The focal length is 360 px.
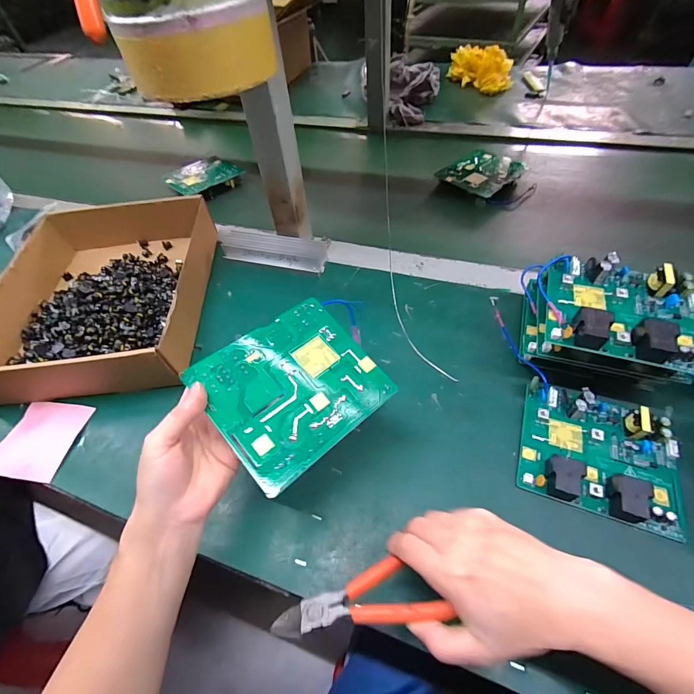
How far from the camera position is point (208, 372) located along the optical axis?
10.66 inches

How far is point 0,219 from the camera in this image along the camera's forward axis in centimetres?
65.9

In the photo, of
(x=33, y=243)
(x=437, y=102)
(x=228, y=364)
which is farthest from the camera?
(x=437, y=102)

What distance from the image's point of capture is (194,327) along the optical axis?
1.523ft

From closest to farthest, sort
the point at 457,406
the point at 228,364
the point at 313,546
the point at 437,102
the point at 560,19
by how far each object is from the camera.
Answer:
the point at 228,364 < the point at 313,546 < the point at 457,406 < the point at 560,19 < the point at 437,102

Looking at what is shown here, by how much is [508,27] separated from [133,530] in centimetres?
160.8

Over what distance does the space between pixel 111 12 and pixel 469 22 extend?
56.69 inches

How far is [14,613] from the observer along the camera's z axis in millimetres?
486

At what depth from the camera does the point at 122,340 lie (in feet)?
1.424

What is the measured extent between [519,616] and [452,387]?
0.718 ft

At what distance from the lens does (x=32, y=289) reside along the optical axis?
0.503 meters

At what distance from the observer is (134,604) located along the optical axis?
0.786 feet

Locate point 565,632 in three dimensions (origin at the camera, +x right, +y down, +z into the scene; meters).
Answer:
(0.119, 0.155, 0.193)

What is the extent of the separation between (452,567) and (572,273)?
307 millimetres

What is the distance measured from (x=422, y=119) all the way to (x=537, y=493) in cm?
77.0

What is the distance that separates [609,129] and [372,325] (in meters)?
0.666

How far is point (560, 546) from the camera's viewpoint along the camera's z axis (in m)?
0.295

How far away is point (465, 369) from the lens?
0.405m

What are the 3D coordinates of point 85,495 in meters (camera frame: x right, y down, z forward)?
(-0.273, 0.155, 0.371)

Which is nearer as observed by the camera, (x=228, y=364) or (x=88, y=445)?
(x=228, y=364)

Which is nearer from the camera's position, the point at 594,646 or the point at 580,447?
the point at 594,646

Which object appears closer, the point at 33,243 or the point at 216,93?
the point at 216,93

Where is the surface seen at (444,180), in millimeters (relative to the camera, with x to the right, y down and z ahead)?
(169, -287, 614)
